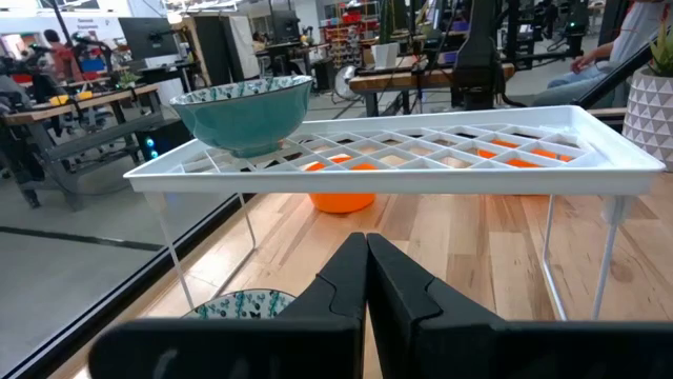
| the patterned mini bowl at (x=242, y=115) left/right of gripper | Left. |
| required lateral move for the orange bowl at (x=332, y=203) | Left. |
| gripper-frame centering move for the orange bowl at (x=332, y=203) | Left: 2.0 cm; down: 11.5 cm. |
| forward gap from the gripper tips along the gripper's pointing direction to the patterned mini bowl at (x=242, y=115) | 16.4 cm. |
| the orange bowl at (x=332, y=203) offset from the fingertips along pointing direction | 32.9 cm. |
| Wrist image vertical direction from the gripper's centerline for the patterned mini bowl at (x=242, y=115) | Up. |
